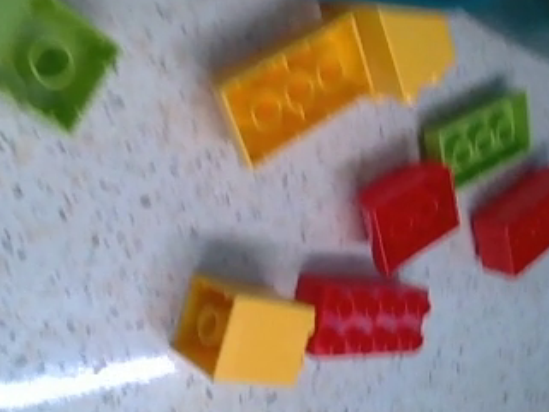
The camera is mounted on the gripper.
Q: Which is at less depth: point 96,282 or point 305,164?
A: point 96,282
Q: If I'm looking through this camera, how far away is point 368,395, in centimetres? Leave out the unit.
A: 32.8
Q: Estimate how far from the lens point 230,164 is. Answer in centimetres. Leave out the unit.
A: 25.7
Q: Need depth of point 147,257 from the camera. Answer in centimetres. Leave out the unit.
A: 24.3
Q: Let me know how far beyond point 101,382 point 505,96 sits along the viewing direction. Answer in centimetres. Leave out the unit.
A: 9.5
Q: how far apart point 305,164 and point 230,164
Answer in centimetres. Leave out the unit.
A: 3.7
